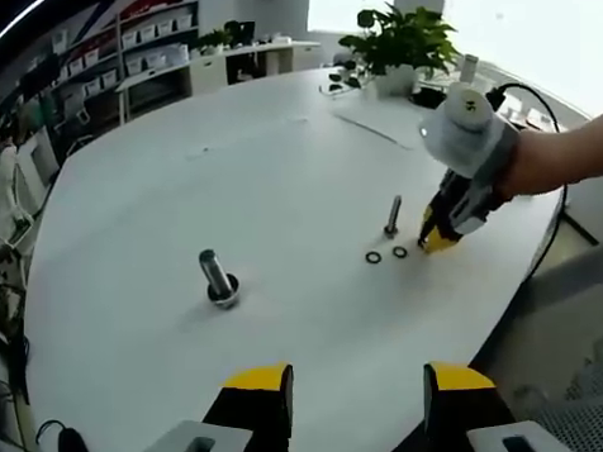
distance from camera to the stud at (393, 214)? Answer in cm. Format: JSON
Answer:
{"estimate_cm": 30.6}
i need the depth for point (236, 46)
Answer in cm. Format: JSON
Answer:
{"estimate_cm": 300.7}
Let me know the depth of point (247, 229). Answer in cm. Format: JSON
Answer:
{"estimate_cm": 35.5}
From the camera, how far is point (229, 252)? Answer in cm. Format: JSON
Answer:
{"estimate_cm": 32.7}
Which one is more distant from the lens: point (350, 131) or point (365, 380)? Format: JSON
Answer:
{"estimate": "point (350, 131)"}
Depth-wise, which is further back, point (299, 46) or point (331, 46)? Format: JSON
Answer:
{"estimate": "point (331, 46)"}
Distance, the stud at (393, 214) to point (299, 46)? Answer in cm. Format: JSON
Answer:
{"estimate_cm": 328.5}
